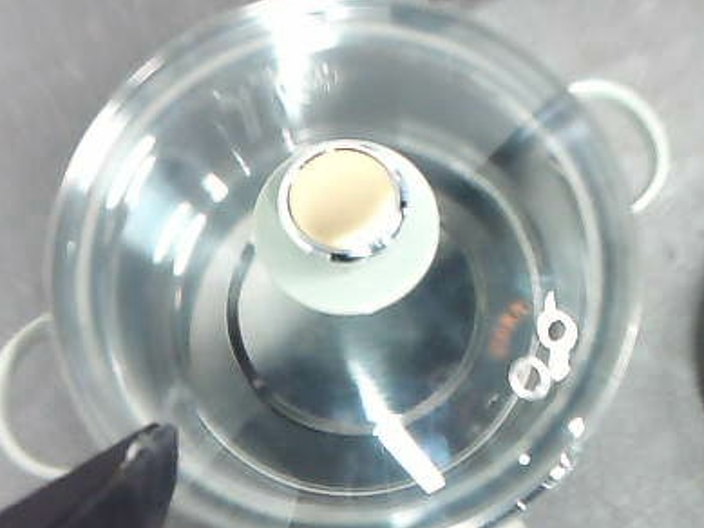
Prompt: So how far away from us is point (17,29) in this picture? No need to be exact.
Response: 55cm

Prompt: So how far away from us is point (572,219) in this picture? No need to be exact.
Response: 36cm

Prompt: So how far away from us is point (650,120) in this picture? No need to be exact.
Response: 38cm

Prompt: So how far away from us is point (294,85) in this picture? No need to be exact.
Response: 39cm

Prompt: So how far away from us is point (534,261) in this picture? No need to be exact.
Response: 40cm

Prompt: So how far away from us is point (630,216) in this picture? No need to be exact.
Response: 34cm

